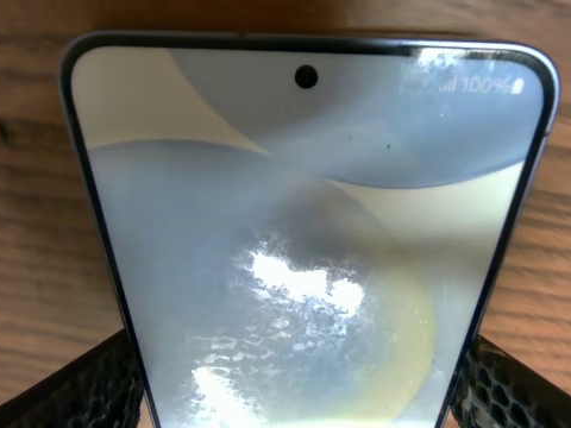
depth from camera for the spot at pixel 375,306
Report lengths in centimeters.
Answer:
about 7.6 centimeters
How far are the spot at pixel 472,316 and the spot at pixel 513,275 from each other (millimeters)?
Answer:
about 24 millimeters
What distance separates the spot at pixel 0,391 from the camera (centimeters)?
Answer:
about 11.5 centimeters
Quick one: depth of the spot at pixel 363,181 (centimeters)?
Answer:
about 6.4 centimeters
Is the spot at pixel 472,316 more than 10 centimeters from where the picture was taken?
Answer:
no
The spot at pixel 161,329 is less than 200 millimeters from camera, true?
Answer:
yes
